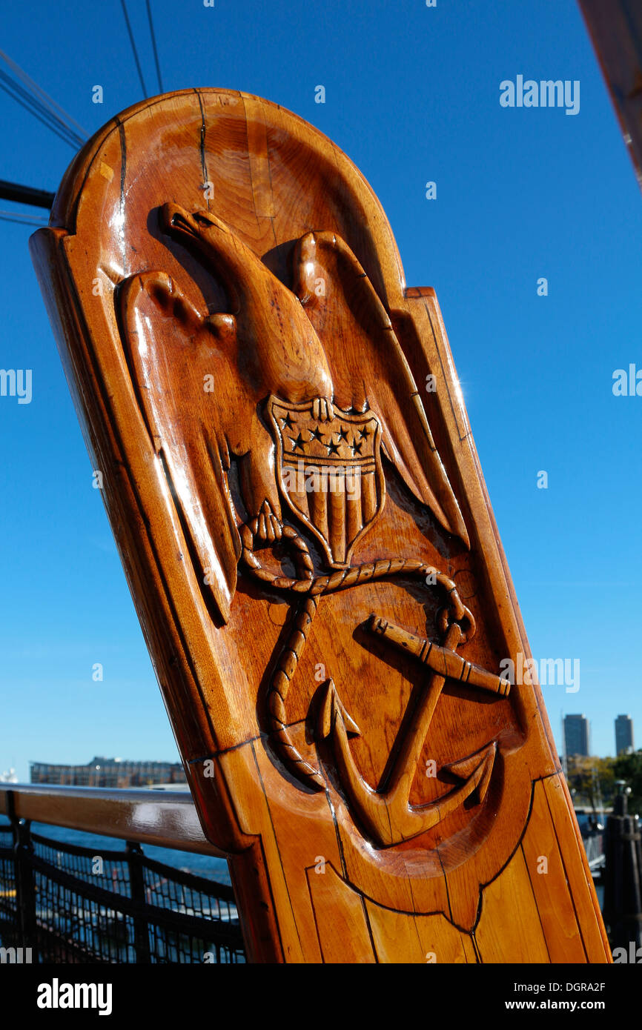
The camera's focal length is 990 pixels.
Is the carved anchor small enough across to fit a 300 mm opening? Yes
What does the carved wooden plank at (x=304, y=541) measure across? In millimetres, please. About 295 mm
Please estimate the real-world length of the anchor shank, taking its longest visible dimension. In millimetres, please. About 155 mm
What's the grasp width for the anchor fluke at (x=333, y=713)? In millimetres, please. About 22 mm
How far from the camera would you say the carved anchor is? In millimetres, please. About 783 mm
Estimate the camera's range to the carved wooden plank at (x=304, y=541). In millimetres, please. About 810 mm
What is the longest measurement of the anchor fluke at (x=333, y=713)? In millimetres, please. About 46 mm
